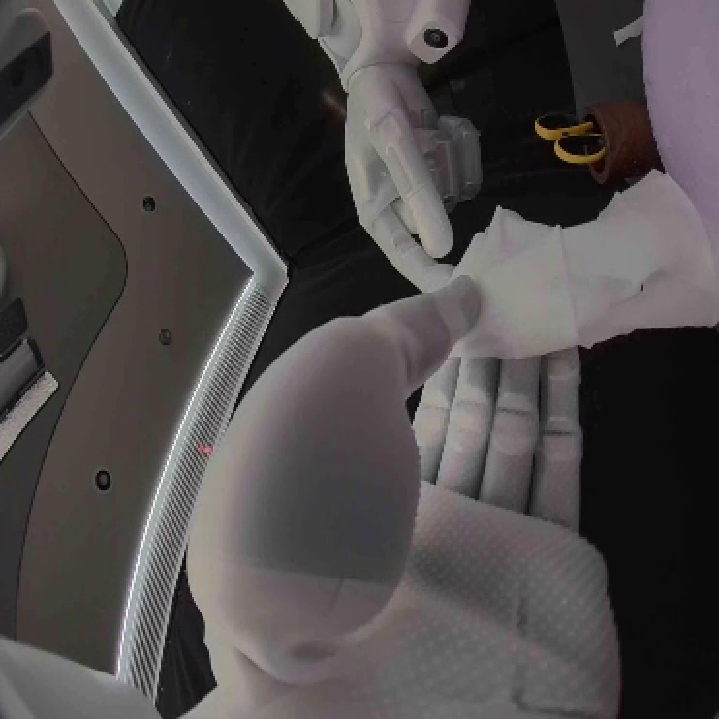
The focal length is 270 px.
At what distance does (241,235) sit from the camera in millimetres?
1411

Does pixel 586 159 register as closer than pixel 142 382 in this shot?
Yes

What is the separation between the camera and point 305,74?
2.791 feet

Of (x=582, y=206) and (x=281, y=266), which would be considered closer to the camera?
(x=582, y=206)

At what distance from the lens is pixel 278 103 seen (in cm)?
97.0

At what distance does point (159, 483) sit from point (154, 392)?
0.352 meters

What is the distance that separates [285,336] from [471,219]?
987 mm

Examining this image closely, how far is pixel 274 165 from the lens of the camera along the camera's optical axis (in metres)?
1.216

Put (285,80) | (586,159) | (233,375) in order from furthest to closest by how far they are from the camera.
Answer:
(233,375) > (285,80) > (586,159)

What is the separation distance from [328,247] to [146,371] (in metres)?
1.075

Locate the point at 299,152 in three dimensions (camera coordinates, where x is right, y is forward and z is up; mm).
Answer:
(-304, 1128, 806)

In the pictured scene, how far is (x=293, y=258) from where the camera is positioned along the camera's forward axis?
1.633 meters

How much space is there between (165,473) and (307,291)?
1.058 meters

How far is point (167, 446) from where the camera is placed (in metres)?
1.082

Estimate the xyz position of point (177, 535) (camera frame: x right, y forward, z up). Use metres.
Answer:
(-0.934, 1.055, -0.707)

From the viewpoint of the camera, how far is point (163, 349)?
3.598ft

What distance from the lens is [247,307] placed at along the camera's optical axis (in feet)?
4.640

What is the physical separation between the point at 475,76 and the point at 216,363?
1585 mm

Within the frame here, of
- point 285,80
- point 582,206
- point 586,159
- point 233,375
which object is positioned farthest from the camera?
point 233,375

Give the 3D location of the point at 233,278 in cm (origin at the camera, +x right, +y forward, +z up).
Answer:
(-71.2, 137.8, 36.4)

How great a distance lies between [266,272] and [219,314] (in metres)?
0.367

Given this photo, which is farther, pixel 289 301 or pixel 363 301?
pixel 289 301

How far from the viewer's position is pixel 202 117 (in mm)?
1089
